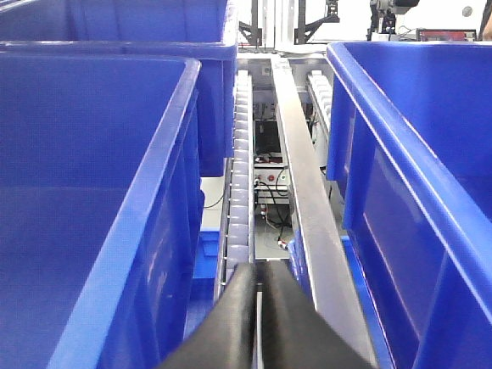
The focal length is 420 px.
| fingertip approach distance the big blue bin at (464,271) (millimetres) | 45 |
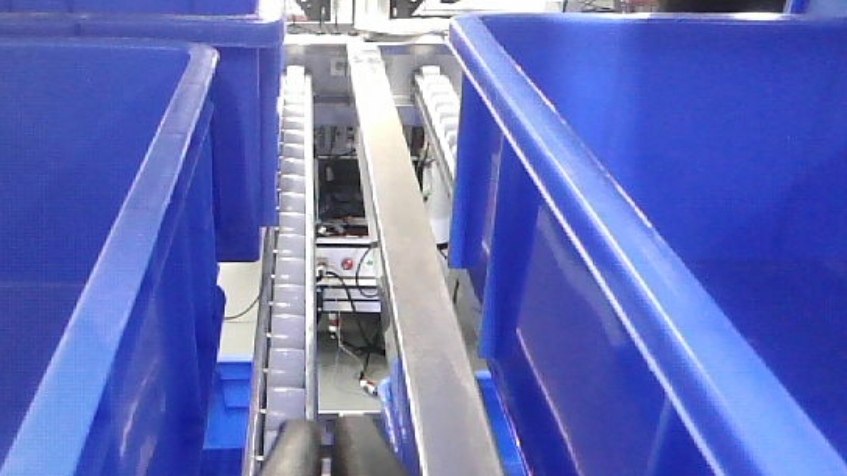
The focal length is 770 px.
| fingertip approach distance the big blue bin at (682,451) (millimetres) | 67 |
